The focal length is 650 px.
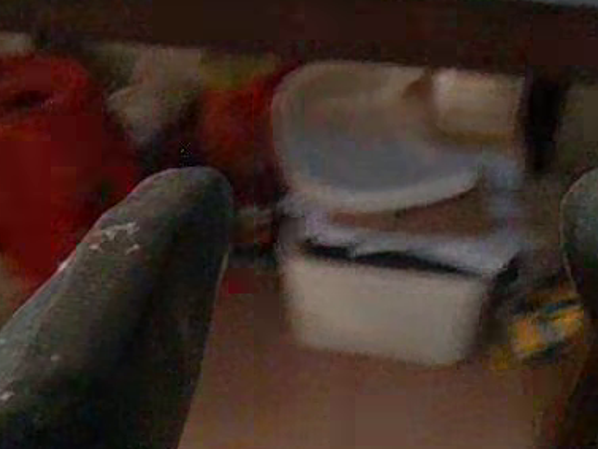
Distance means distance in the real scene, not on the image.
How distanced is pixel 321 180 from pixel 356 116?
193mm

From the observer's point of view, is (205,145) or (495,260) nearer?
(495,260)

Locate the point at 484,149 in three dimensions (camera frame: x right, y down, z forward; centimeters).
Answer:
(29.4, -11.7, 98.9)

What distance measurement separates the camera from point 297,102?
3.554ft

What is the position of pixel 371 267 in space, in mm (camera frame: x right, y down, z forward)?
(104, 59, 905)

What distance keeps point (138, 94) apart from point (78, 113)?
23.9 cm

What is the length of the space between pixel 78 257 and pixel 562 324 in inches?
37.42

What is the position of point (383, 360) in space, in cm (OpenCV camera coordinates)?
(13.7, 21.6, 103.8)

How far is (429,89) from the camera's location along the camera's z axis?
1.11m

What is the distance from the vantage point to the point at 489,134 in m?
1.01

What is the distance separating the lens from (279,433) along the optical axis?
946 millimetres

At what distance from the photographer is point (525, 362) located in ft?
3.34

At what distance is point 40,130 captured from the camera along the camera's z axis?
82.8cm

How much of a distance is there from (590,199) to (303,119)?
0.98 m

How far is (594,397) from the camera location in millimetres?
709

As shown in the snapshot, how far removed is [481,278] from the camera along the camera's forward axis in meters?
0.88

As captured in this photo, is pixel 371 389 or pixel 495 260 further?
pixel 371 389

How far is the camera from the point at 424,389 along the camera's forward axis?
992mm

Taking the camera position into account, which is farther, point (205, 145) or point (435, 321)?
point (205, 145)

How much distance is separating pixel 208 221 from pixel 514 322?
3.148ft
